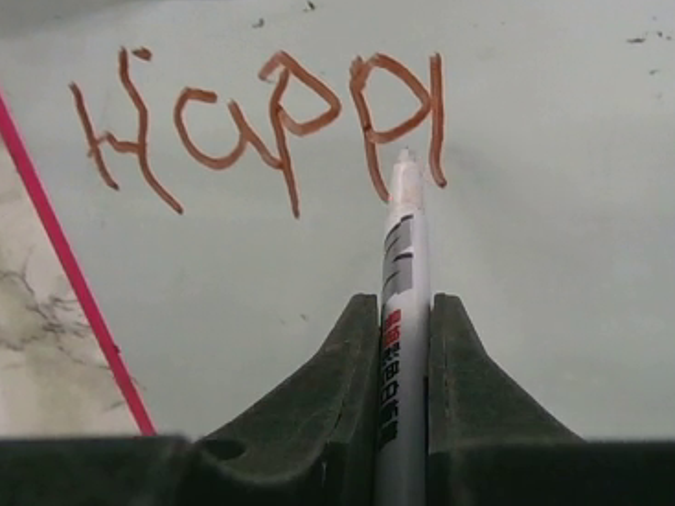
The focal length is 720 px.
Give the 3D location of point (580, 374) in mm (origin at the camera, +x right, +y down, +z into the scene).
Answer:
(82, 41, 237)

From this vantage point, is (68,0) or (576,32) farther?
(68,0)

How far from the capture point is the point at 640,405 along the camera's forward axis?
237mm

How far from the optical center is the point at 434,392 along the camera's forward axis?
0.094 meters

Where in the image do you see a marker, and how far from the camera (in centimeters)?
[398, 256], 15.4 centimeters

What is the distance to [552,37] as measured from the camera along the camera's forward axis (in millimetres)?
181

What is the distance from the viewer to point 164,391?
279 millimetres

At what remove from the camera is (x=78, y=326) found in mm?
420

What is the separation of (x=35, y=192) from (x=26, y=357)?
0.209 meters

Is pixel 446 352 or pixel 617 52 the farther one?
pixel 617 52

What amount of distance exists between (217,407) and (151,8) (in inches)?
5.66

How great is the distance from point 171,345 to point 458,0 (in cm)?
15.7

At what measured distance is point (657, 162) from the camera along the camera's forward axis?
0.625ft

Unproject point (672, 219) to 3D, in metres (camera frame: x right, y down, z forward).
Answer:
(0.097, -0.009, 0.198)

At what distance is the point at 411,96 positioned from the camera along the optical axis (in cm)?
20.1

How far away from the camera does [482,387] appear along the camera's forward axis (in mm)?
95

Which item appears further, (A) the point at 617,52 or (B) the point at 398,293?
(A) the point at 617,52

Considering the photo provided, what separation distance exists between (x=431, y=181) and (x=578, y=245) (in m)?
0.049
